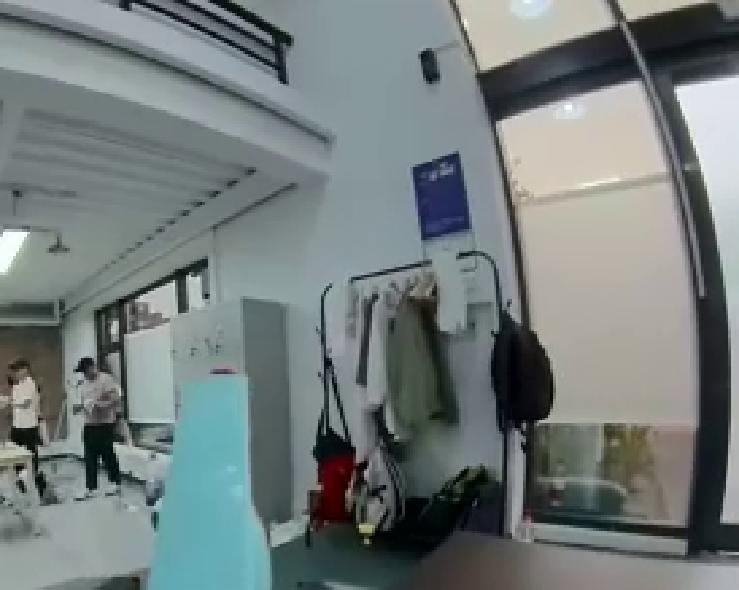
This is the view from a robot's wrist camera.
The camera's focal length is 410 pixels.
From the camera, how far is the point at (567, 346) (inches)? approximately 89.4 in
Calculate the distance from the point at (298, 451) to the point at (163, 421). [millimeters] approximately 2299 mm
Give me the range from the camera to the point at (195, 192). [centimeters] approximately 316.6 cm
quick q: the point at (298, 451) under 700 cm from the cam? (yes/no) yes
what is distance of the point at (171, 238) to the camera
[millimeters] approximately 3584 mm
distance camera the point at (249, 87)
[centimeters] approximately 215.8 cm
